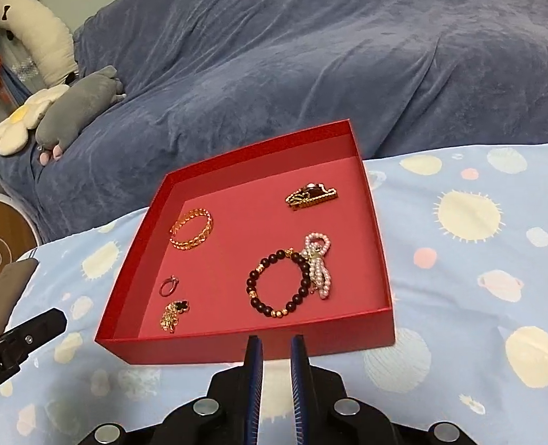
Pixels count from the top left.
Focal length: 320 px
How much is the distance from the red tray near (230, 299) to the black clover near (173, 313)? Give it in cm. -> about 6.1 centimeters
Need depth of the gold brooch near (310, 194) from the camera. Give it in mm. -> about 329 millimeters
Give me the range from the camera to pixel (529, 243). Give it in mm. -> about 212 millimeters
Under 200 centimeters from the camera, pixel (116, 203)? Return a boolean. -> true
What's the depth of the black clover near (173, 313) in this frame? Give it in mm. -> about 291 millimeters
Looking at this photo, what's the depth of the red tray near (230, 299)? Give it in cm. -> about 28.2 centimeters
